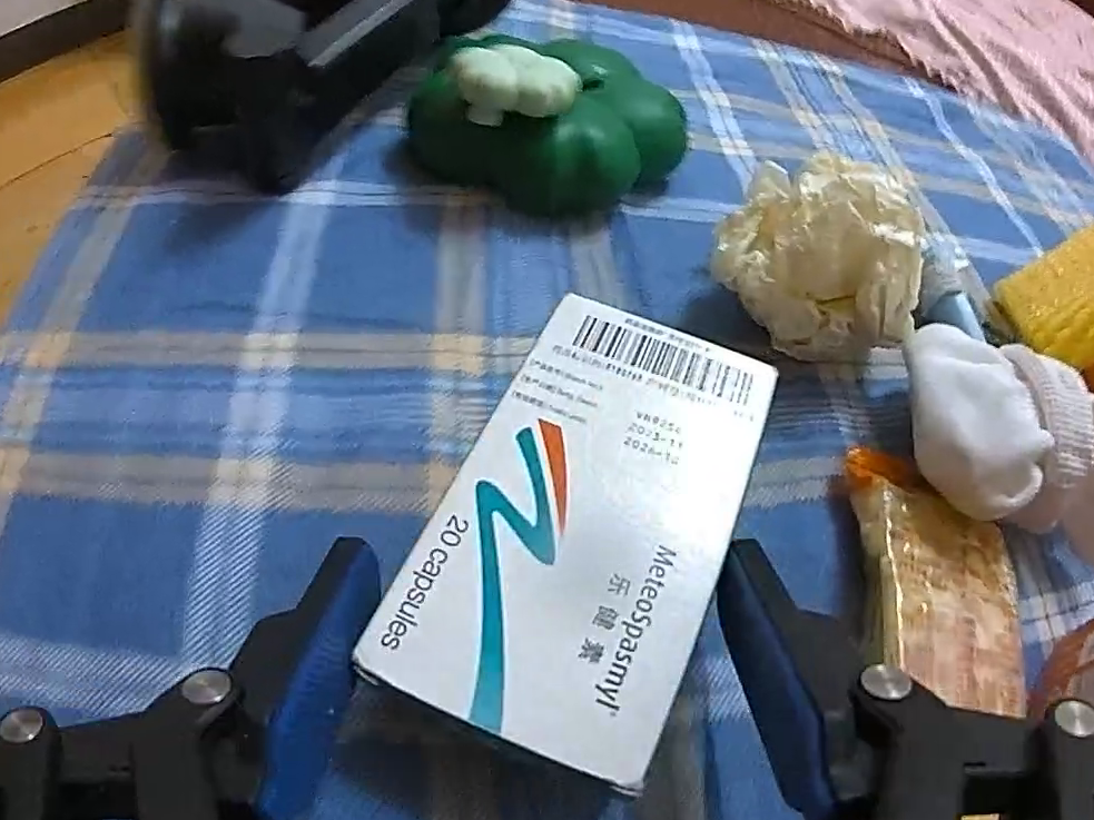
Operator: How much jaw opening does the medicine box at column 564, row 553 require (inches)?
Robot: 1.8 in
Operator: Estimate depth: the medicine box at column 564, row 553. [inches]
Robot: 4.2 in
